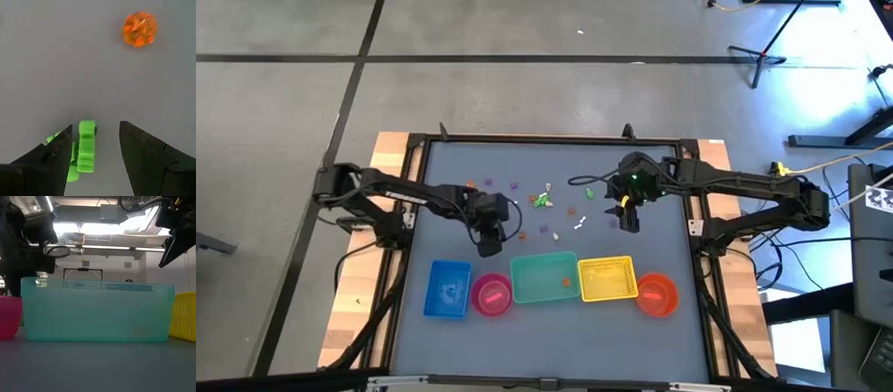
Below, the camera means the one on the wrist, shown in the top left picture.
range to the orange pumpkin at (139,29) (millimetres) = 122
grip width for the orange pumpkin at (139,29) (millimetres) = 24
